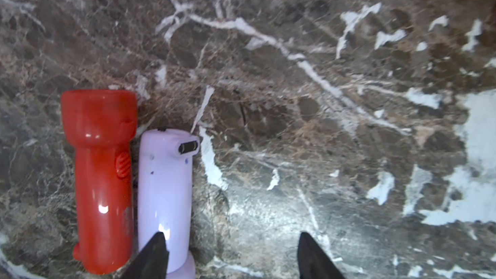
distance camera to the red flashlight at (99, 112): 14.2 centimetres.
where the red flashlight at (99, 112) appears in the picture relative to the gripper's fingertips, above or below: Above.
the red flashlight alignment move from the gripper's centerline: 8.3 centimetres to the left / 2.4 centimetres up.
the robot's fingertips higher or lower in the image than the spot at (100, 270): Higher.
